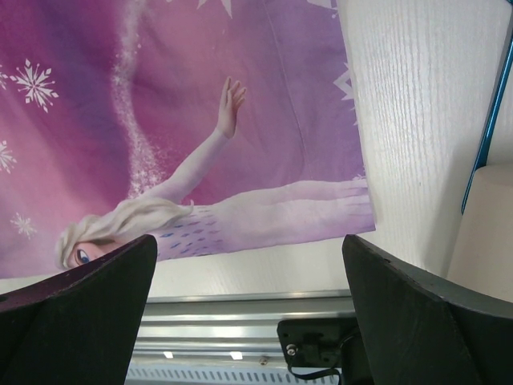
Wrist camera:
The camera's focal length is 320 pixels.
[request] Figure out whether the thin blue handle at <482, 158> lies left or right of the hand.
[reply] right
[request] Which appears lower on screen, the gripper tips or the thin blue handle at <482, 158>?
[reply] the gripper tips
